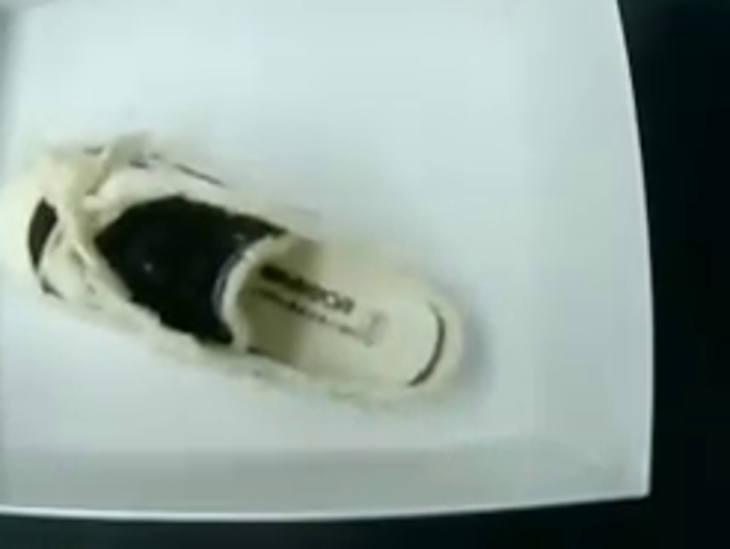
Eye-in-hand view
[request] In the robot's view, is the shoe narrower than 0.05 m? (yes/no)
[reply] no
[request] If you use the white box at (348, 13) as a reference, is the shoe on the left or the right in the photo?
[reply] left
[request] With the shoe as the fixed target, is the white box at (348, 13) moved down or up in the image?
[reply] down
